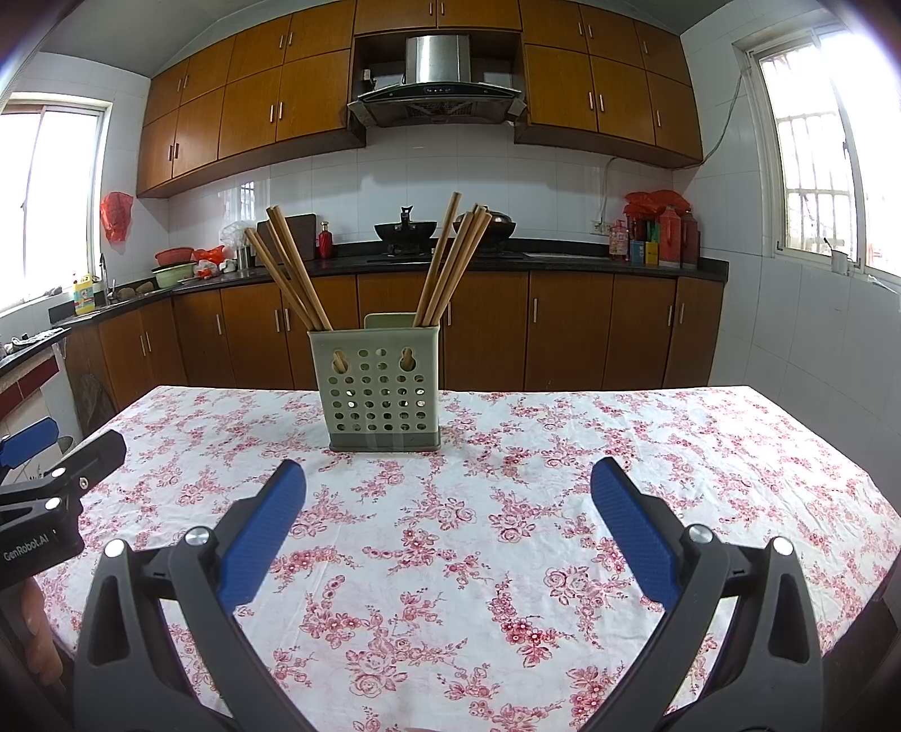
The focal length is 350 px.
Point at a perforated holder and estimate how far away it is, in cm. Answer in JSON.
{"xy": [377, 374], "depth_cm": 33.1}
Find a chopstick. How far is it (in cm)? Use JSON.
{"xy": [276, 219], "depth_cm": 25.0}
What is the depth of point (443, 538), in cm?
24.9
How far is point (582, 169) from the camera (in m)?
1.685
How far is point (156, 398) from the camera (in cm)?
45.9
